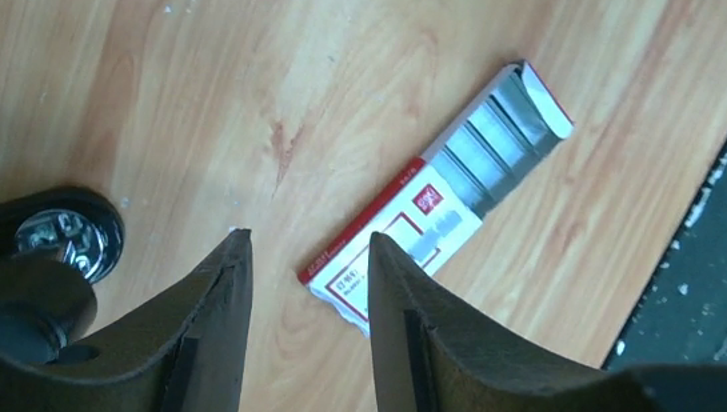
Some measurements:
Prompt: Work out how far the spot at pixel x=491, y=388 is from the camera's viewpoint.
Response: 4.9 cm

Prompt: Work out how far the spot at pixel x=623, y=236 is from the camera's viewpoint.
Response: 28.7 cm

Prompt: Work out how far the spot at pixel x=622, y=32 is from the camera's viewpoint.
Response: 24.6 cm

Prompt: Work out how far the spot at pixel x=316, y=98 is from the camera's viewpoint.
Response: 21.1 cm

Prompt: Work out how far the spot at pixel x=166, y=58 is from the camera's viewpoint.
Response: 18.7 cm

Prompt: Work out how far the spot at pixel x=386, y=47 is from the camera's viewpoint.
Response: 21.3 cm

